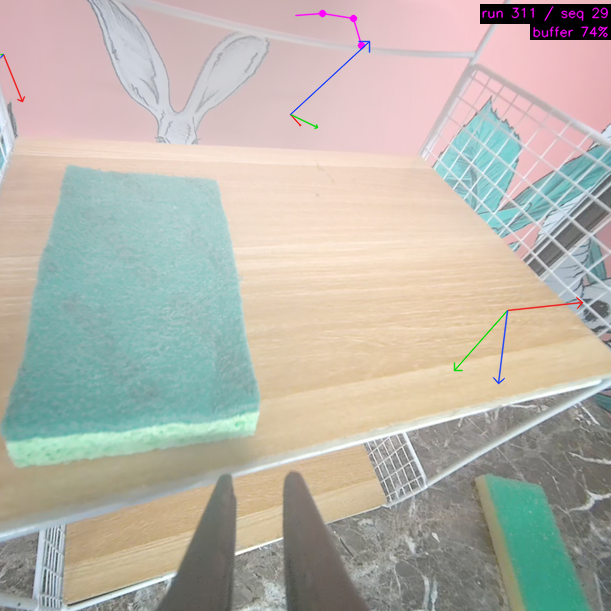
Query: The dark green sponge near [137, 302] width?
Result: 6.8 centimeters
